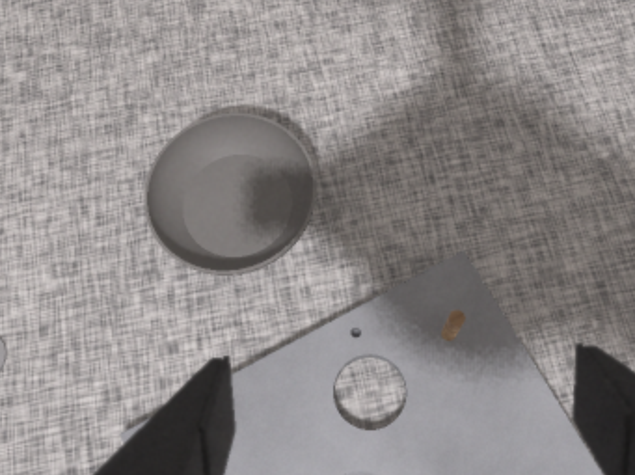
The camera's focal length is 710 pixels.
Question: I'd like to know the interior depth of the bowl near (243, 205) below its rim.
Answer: 0.02 m

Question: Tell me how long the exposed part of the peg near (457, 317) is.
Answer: 0.04 m

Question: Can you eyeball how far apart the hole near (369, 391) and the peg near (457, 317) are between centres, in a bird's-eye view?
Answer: 0.04 m

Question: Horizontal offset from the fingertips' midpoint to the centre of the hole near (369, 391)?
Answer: 0.02 m

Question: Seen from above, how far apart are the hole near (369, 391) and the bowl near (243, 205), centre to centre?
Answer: 0.11 m

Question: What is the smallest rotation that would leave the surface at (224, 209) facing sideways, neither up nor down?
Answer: 90 deg

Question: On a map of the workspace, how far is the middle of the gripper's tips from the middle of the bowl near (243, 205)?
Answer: 0.13 m

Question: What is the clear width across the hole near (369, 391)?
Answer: 0.03 m

